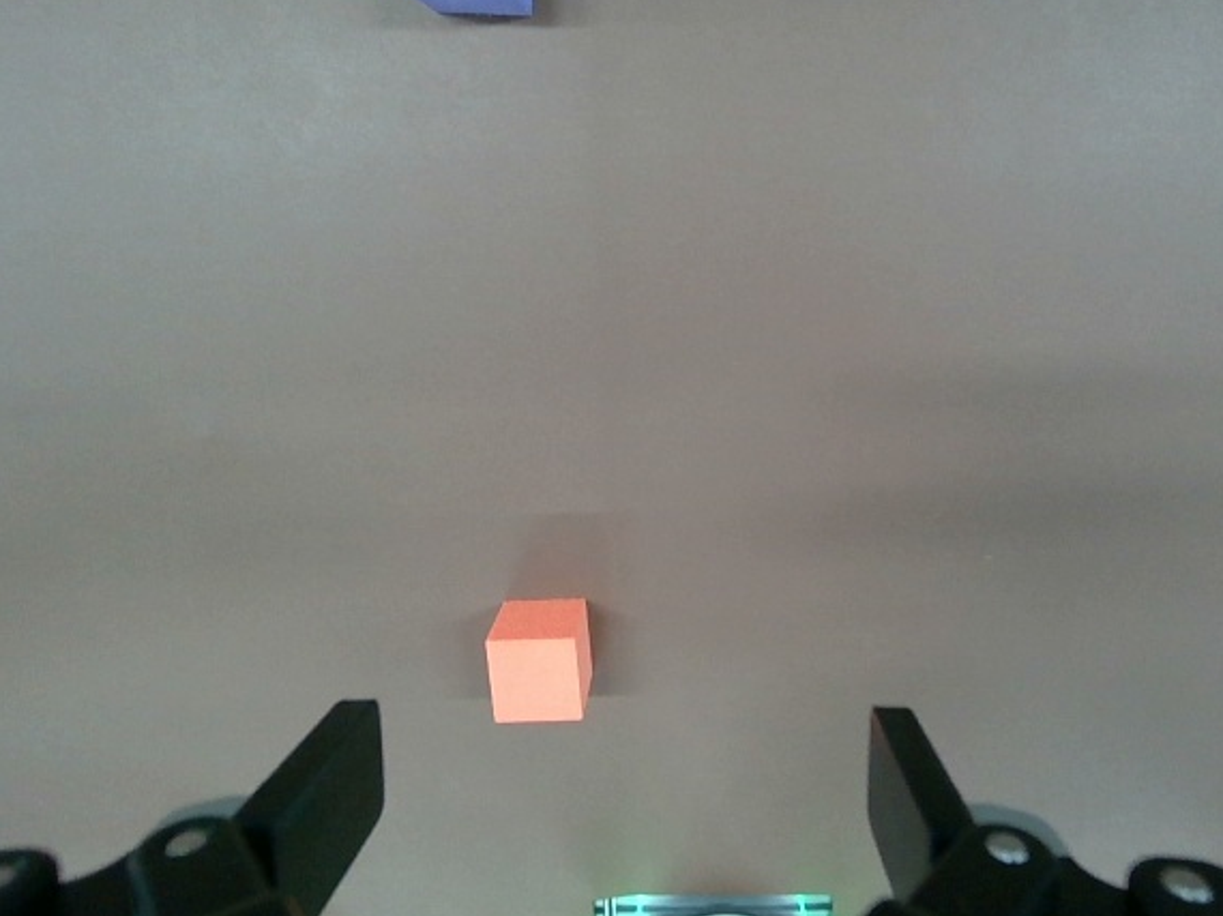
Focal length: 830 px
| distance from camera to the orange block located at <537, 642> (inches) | 21.8 |
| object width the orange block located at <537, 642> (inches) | 2.7 |
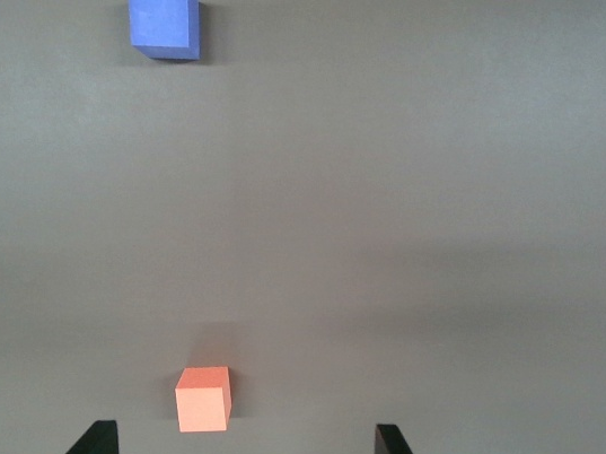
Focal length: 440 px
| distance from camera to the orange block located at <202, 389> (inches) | 21.8 |
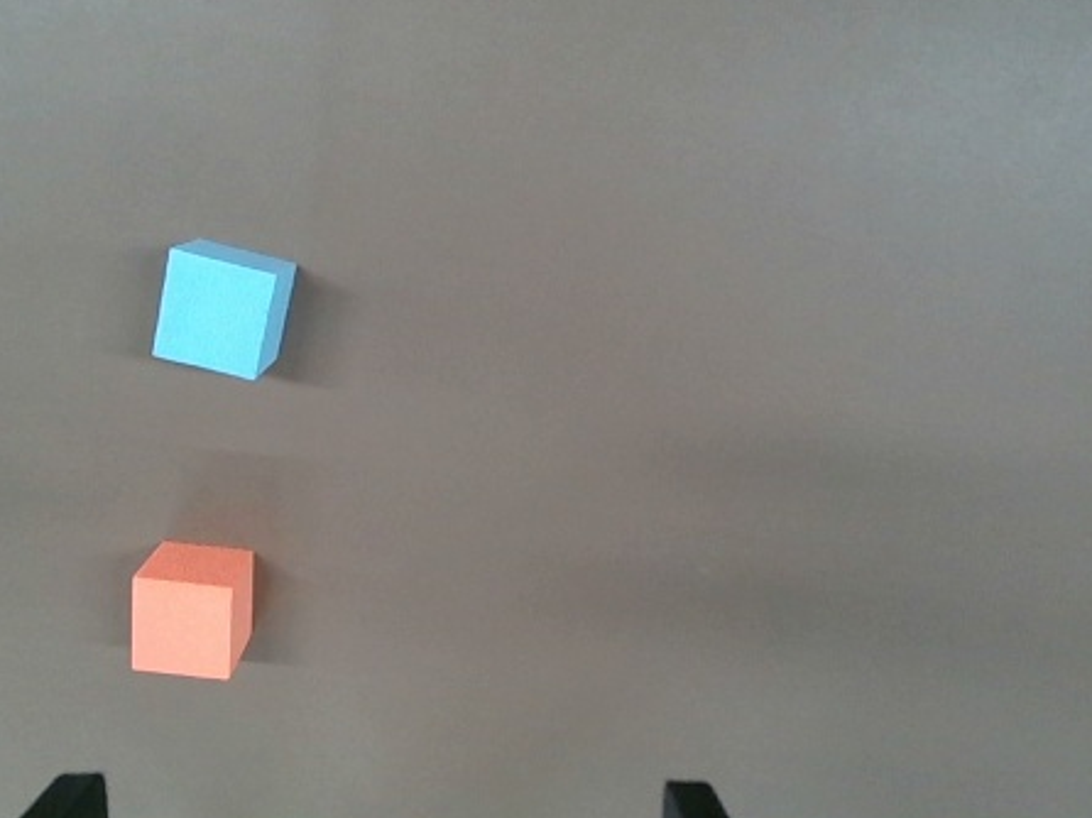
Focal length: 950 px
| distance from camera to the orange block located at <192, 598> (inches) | 22.3 |
